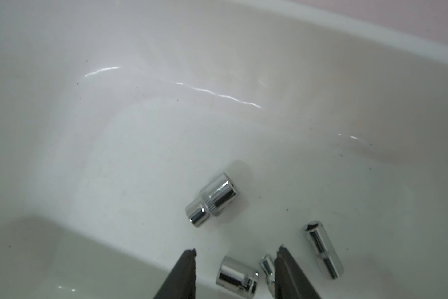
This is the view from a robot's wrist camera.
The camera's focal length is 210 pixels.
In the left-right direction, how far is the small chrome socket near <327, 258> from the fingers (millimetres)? right: 53
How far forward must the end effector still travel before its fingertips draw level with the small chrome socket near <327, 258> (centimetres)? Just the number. 1.6
